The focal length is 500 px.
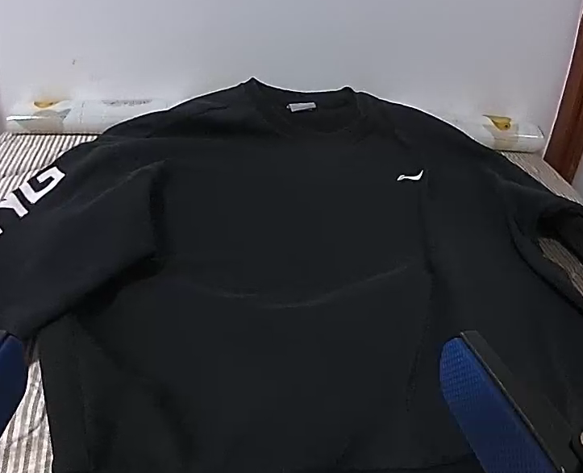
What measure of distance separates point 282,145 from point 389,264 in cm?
25.0

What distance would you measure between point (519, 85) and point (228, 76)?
508mm

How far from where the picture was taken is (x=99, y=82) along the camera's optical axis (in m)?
0.655

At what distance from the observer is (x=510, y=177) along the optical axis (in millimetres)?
641

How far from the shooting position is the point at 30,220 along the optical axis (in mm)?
475

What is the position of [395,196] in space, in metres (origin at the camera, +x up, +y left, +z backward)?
(0.048, -0.129, -0.602)

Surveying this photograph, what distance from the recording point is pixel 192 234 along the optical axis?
494mm

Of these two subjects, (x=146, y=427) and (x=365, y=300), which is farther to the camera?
(x=365, y=300)

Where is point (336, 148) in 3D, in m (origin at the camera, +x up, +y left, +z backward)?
(0.121, -0.064, -0.678)

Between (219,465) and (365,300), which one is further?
(365,300)

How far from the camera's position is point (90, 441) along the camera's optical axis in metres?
0.273

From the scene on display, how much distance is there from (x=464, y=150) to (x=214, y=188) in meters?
0.382

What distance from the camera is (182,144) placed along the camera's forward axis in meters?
0.610

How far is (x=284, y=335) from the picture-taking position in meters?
0.394

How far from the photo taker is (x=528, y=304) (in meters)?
0.459

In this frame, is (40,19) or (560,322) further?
(40,19)

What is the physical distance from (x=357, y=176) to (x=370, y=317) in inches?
10.10
